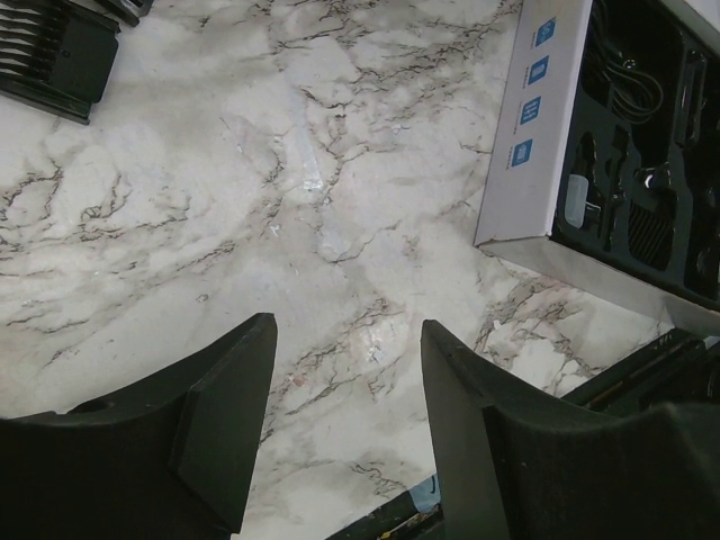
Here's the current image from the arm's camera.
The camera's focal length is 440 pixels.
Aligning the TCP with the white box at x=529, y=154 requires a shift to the right.
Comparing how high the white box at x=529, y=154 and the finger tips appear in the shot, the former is higher.
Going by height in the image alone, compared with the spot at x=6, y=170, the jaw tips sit lower.
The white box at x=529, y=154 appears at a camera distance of 27.0 centimetres.
